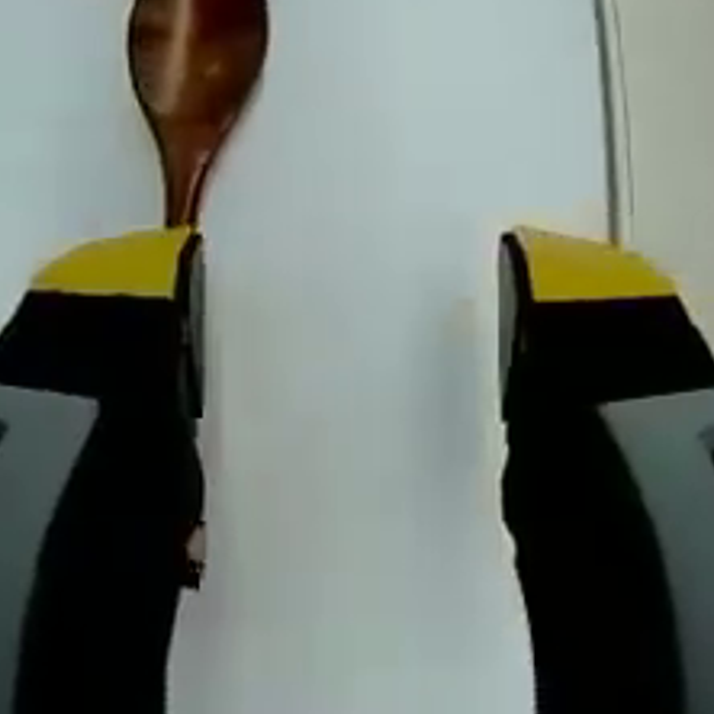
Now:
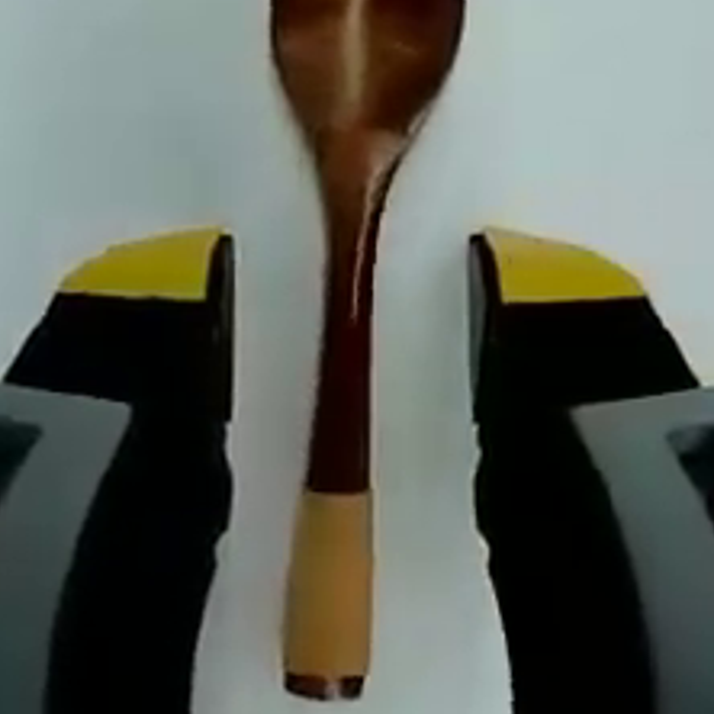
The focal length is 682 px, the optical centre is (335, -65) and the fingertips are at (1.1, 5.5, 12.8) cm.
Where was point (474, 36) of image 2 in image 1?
[278, 60]
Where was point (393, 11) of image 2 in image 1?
[214, 41]
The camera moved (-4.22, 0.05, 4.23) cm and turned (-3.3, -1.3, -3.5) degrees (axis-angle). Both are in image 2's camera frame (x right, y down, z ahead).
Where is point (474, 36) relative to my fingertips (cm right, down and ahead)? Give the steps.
In image 1: (278, 60)
Lens distortion: small
With the camera's turn undone = (278, 60) rotated by (3.3, 1.3, 3.5) degrees = (288, 16)
Shift in x = 288 - 474 = -186 px
Pixels from centre = 288 - 335 = -47 px
Depth = (focal length * move right - pixels from centre * move ahead) / shift = (682 * (-4.22) - (-47) * 4.23) / (-186) = (-2878.04 - (-198.81)) / (-186) = -2679.23 / (-186) = 14.4 cm
Right of the camera = (x - centre x) * depth / focal length = (474 - 335) * 14.4 / 682 = 2.9 cm
Down from the camera = (y - centre y) * depth / focal length = (36 - (-65)) * 14.4 / 682 = 2.1 cm
Offset = (right, down, depth) - fingertips = (2.9, 2.1, 14.4) - (1.1, 5.5, 12.8) = (1.8, -3.4, 1.6) cm
Between the fingers? no
